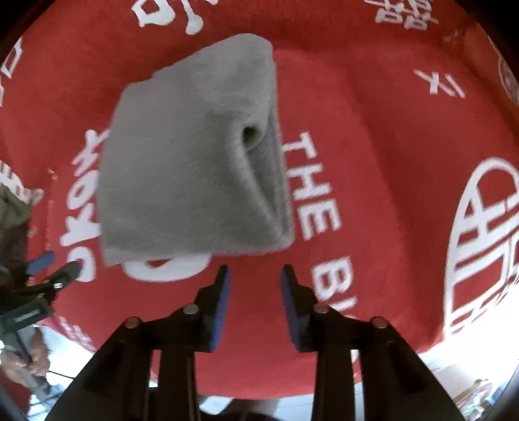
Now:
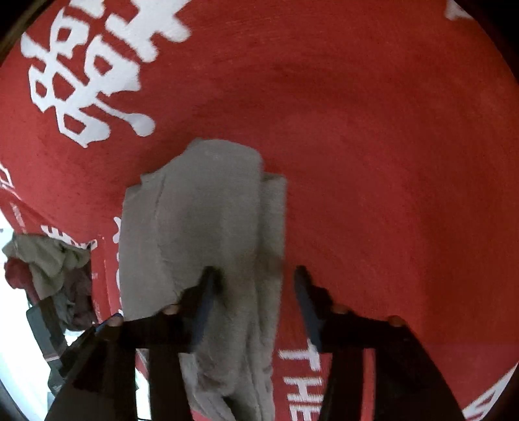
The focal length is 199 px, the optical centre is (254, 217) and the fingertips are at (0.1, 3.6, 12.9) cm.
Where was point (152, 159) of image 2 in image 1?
[177, 54]
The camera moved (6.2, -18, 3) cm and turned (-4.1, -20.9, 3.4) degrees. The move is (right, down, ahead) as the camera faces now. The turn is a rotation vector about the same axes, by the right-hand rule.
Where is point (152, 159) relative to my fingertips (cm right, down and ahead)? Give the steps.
In image 1: (177, 54)
Lens distortion: too large to triangulate
Depth ≈ 18.1 cm
Right of the camera ≈ -10.6 cm
Down from the camera ≈ -6.0 cm
Offset = (right, down, depth) - fingertips = (-10.6, -6.0, 18.1) - (0.1, 3.6, 12.9) = (-10.7, -9.6, 5.2) cm
Would the fingertips close on that exact spot? no
